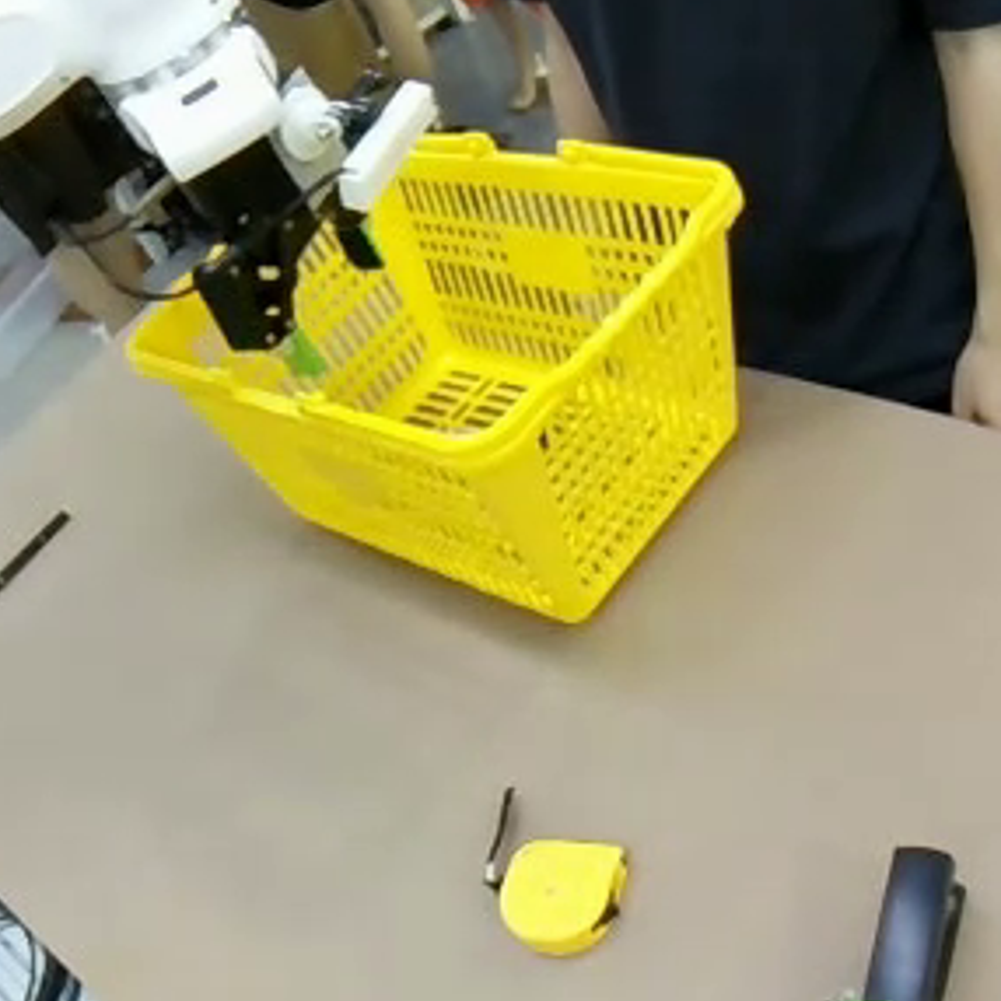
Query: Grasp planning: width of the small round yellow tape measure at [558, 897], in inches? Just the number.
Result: 2.5
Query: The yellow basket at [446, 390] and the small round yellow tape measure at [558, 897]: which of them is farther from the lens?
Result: yellow basket
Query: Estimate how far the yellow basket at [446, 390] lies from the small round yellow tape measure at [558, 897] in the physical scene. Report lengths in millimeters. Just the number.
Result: 465
